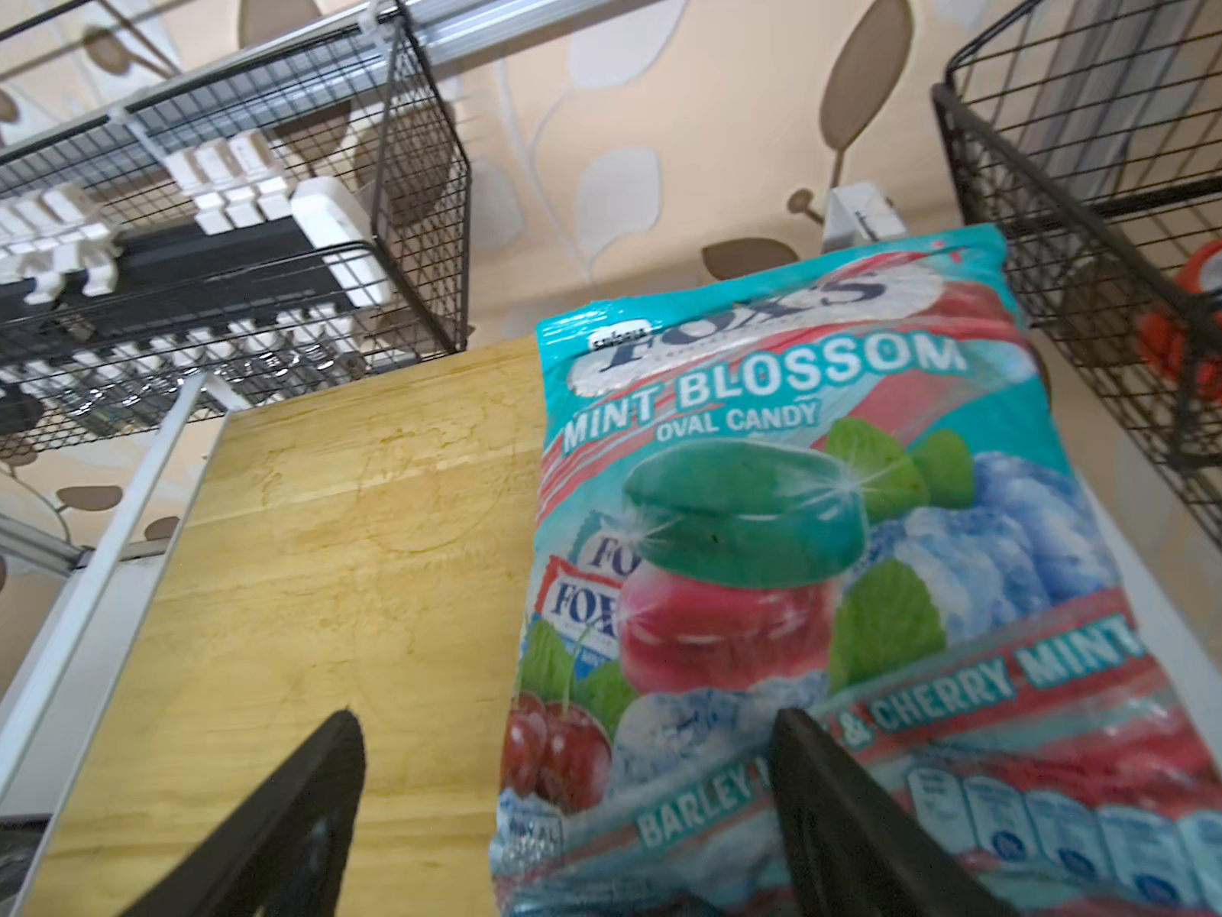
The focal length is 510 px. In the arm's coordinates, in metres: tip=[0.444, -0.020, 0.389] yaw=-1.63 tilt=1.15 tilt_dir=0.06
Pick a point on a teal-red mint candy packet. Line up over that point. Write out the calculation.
Teal-red mint candy packet: pixel (806, 555)
Where the gripper would land: (566, 741)
Gap right in the picture: about 0.049 m
Gap up in the picture: about 0.027 m
Picture right, in the arm's axes = (cos(yaw), sin(yaw)) = (cos(-1.63), sin(-1.63)) = (-0.059, -0.998)
Picture up, in the arm's axes = (-sin(yaw), cos(yaw)) = (0.998, -0.059)
Move = gap right * picture right + gap up * picture up = 0.049 * (-0.059, -0.998) + 0.027 * (0.998, -0.059) = (0.024, -0.050) m
Target = tip + move = (0.444, -0.020) + (0.024, -0.050) = (0.468, -0.070) m
Length of the move = sqrt(0.024^2 + (-0.050)^2) = 0.055 m
Already lined up (within 0.02 m)? 0.055 >= 0.02, so no
